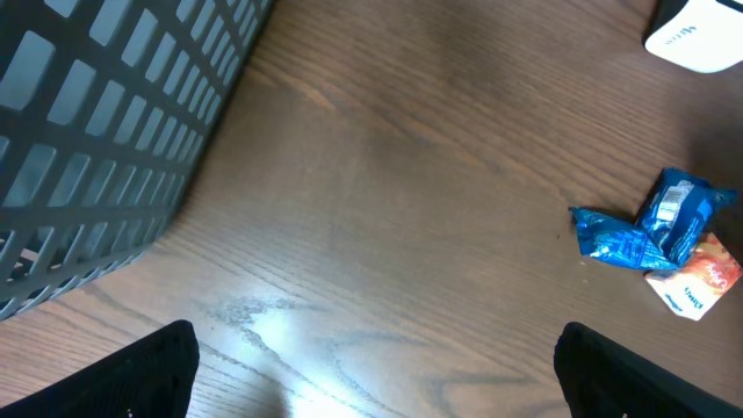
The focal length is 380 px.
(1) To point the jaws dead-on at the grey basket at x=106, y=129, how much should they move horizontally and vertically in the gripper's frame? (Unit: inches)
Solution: 5.2 inches to the left; 1.0 inches up
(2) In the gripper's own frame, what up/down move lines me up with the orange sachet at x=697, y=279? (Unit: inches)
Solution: 5.8 inches down
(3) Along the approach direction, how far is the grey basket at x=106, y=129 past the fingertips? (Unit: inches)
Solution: 4.5 inches
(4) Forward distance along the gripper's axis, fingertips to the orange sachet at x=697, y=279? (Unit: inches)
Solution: 8.9 inches
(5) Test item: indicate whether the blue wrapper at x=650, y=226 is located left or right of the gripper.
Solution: right
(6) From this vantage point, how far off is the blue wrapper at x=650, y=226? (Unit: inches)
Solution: 14.5 inches
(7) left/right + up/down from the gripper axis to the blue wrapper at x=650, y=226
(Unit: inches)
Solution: 10.8 inches to the right; 4.1 inches down
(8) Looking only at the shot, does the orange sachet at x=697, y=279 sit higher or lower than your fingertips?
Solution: higher
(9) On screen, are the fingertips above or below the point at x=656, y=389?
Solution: above
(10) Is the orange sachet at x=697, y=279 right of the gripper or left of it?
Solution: right
